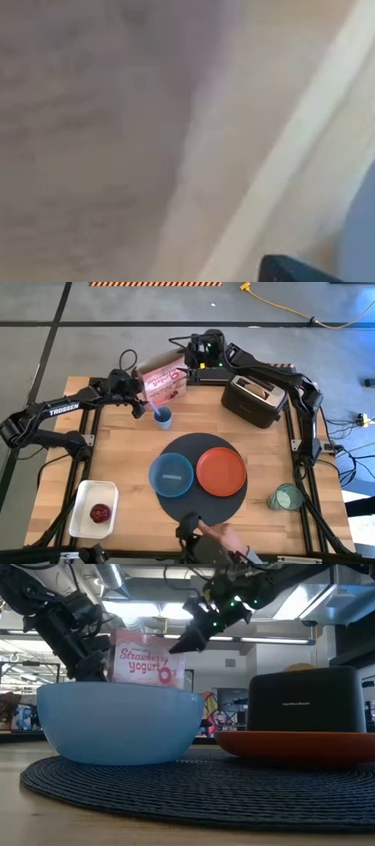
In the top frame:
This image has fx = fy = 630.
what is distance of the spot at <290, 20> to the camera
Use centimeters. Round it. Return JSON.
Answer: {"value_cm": 28}
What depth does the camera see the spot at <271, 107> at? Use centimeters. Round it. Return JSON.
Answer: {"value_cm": 26}
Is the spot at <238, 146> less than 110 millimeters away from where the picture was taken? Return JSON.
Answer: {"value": false}
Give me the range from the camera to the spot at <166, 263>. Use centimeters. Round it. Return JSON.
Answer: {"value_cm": 23}
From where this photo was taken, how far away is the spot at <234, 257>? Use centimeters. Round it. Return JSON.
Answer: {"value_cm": 23}
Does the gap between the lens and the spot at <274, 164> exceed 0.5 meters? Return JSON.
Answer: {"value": false}
